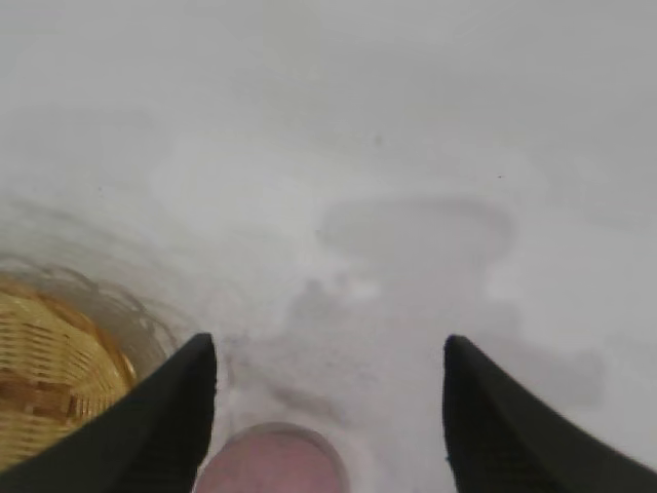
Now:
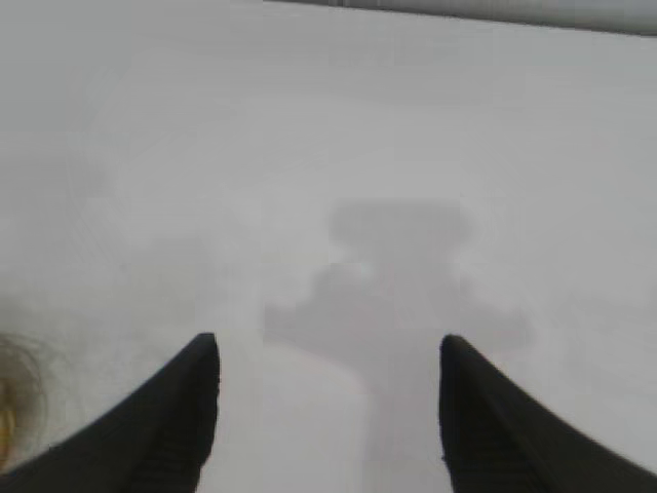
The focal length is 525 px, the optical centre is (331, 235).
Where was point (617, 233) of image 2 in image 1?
out of view
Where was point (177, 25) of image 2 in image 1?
out of view
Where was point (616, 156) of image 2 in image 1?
out of view
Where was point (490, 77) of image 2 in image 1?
out of view
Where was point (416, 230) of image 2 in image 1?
out of view
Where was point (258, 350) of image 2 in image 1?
hidden
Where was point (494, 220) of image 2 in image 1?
out of view
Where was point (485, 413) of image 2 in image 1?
on the gripper
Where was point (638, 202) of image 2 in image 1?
out of view
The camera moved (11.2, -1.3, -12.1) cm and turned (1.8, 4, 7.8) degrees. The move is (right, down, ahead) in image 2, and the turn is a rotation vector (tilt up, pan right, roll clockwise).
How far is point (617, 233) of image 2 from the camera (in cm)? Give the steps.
Same point in image 1: out of view, so can't triangulate
Depth ~ 36.8 cm
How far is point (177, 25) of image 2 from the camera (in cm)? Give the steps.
Same point in image 1: out of view, so can't triangulate
Depth ~ 41.2 cm
